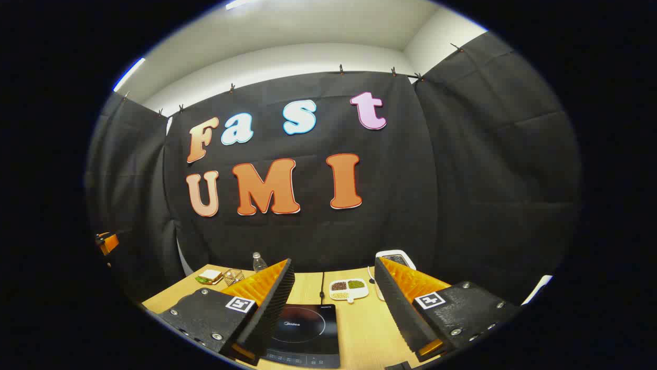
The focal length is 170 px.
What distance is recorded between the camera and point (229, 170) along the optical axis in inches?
34.04

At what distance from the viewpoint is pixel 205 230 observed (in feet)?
2.860

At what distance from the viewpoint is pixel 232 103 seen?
2.942 ft

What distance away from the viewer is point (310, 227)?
87.2cm

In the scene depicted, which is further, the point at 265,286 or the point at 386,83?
the point at 386,83

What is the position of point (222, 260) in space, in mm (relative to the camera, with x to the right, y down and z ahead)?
(-731, 583, 877)

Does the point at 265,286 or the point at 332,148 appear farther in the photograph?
the point at 332,148

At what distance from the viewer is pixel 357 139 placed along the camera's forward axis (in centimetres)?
88.5

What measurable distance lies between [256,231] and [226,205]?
0.826 feet

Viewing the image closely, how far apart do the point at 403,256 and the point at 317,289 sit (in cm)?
40.9

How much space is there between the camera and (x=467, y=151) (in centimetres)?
62.8

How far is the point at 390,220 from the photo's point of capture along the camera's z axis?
2.874ft

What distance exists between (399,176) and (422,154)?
8.57 inches

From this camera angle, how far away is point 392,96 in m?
0.894

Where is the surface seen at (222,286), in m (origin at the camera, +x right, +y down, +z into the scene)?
(-0.543, 0.580, 0.575)

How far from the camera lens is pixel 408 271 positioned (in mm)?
99

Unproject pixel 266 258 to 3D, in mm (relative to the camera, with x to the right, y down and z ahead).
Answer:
(-369, 496, 866)

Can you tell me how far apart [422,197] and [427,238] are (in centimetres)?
30.5

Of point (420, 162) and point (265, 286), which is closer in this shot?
point (265, 286)

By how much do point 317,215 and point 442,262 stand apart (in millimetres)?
846

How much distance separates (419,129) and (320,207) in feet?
2.620
